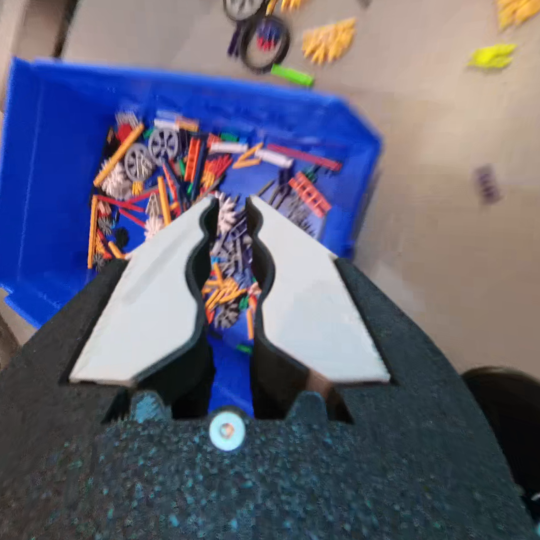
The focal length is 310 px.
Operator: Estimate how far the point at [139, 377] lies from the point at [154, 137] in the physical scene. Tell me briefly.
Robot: Looks like 28.4 centimetres.
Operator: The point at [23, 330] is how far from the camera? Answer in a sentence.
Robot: That's 42.9 centimetres.
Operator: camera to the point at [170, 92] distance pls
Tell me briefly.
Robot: Roughly 18.7 centimetres.
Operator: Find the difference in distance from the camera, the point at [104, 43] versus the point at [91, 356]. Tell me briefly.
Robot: 23.6 centimetres, approximately.
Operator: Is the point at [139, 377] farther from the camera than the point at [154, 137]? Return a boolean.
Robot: false
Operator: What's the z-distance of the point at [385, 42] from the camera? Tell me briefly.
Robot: Around 21.0 centimetres.
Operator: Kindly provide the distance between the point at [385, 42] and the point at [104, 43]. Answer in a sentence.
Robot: That's roughly 29.9 centimetres.
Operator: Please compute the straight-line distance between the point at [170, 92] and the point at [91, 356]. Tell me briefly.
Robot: ~18.5 centimetres
